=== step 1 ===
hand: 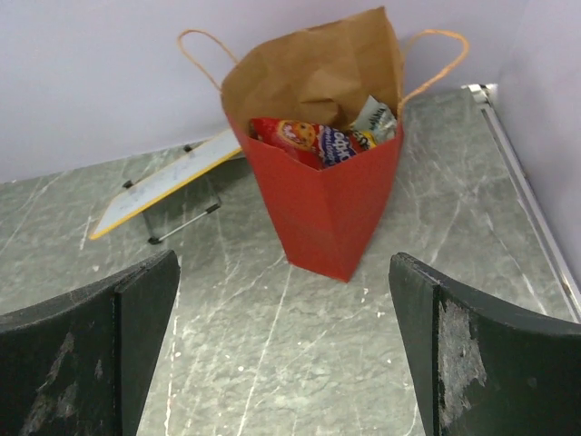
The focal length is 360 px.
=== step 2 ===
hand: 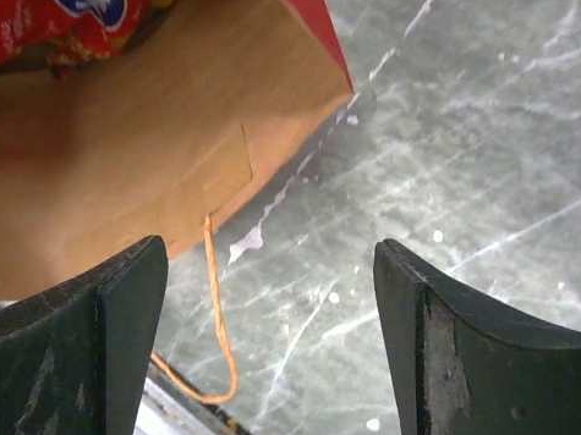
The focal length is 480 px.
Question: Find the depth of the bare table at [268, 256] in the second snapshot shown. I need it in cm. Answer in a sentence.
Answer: I'd estimate 39.4 cm.

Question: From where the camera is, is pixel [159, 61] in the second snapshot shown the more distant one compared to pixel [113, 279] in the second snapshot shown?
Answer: yes

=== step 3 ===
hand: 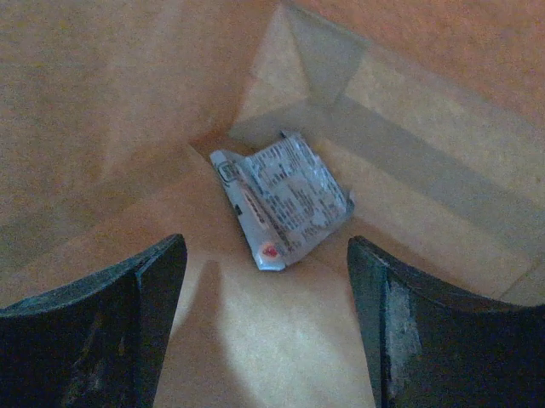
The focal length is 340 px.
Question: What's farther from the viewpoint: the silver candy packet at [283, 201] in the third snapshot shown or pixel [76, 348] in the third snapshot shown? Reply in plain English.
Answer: The silver candy packet at [283, 201] in the third snapshot shown.

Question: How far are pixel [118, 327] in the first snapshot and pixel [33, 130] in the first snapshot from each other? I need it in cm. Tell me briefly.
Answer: Approximately 83.5 cm.

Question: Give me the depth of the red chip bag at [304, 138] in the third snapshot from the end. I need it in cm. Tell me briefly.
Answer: 55.0 cm.

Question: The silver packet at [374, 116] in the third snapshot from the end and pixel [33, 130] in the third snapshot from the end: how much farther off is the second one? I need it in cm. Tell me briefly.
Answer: Just about 11.6 cm.

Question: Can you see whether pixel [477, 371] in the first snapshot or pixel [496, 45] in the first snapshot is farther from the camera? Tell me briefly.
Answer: pixel [496, 45] in the first snapshot

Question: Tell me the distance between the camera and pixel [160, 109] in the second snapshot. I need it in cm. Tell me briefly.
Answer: 34.0 cm from the camera.

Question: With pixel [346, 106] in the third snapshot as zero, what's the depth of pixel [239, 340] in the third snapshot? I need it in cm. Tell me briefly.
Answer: Approximately -7.4 cm.

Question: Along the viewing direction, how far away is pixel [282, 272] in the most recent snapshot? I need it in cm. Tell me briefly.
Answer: 20.1 cm or so.

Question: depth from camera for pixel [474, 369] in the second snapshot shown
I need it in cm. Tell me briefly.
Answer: Maybe 7.1 cm.

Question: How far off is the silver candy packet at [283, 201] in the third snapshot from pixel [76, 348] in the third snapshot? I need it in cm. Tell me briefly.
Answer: Around 16.4 cm, point to point.

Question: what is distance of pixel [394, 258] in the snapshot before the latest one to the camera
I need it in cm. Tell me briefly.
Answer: Roughly 12.2 cm from the viewpoint.

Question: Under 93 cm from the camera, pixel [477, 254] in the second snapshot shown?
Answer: yes

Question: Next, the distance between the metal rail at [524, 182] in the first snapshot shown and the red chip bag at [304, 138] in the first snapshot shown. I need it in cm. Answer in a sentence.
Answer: It comes to 38.3 cm.

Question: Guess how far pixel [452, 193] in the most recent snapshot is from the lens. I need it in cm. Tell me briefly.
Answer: Estimated at 22.3 cm.

